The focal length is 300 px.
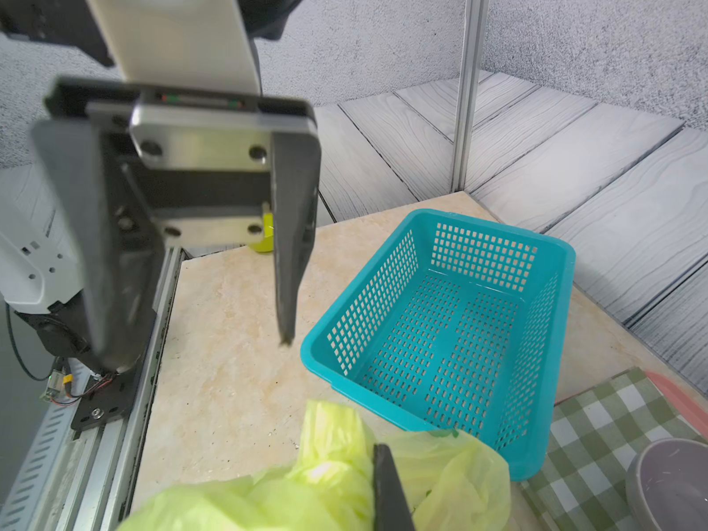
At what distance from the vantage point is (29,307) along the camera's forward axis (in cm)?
37.8

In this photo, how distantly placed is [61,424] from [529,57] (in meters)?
0.93

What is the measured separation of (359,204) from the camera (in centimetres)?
78.8

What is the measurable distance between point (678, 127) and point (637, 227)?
12.2 cm

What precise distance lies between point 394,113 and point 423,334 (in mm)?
505

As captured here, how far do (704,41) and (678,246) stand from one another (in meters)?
0.22

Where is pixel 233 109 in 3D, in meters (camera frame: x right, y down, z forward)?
(-0.050, -0.060, 0.132)

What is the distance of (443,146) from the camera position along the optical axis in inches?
30.02

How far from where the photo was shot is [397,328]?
1.534ft

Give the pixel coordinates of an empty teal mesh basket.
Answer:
[439,331]

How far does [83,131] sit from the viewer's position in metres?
0.12

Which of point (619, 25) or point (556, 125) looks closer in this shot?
point (619, 25)

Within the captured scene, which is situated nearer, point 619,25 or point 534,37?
point 619,25

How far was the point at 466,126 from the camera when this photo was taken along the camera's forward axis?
72.4 cm

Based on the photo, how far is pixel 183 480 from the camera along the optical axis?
36.0 cm

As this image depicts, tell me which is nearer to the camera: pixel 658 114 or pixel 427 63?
pixel 658 114

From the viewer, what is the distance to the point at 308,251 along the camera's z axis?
0.13 metres

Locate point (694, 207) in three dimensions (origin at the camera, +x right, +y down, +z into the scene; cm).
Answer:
(42.8, -6.9, 34.6)
